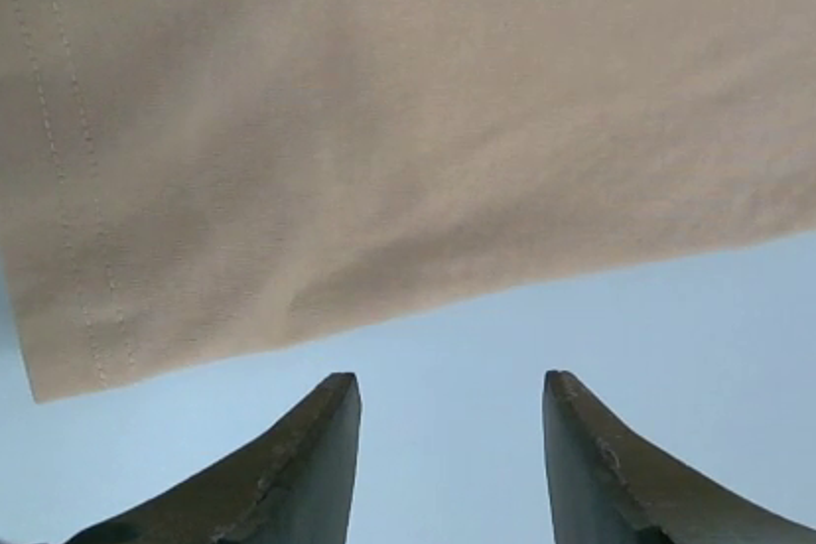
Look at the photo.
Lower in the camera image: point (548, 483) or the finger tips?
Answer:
In the camera image, point (548, 483) appears lower than the finger tips.
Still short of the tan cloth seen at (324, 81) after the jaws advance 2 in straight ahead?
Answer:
Yep
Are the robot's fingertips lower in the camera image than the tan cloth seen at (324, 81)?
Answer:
Yep.
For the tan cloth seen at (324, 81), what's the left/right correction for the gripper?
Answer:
Around 29 mm to the left.
